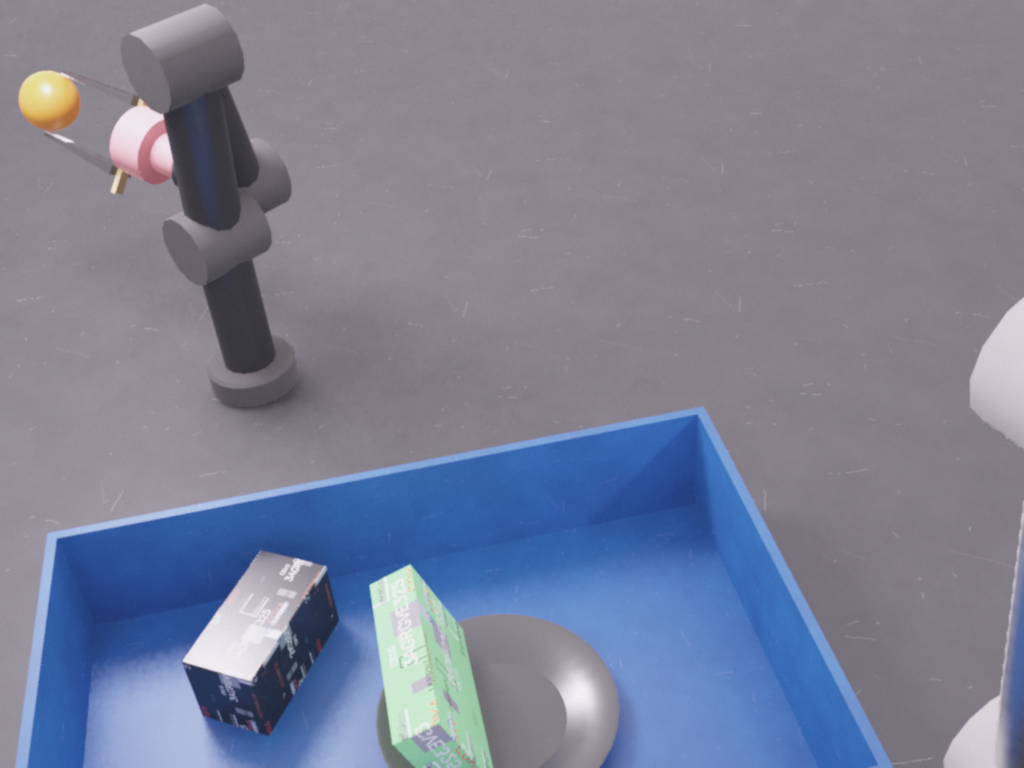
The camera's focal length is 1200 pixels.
**I'm about to grab the box at (262, 642). How wide is it? Answer in cm. No need to be exact.**
I'd put it at 10 cm.

**How long is it, the box at (262, 642)? Answer in cm. No need to be exact.**
15 cm.

